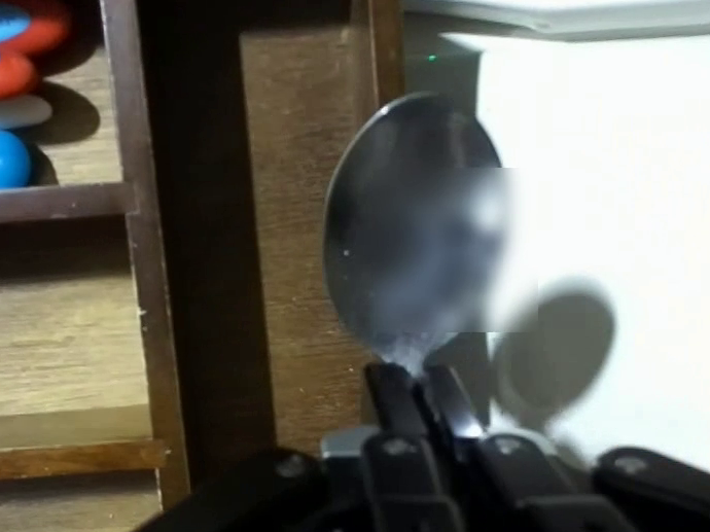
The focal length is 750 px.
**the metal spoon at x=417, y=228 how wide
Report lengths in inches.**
About 1.6in.

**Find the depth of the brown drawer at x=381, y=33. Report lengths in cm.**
About 19.9cm.

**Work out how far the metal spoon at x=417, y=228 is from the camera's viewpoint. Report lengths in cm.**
17.2cm.

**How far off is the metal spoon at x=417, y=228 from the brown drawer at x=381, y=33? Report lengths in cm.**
I get 6.1cm.

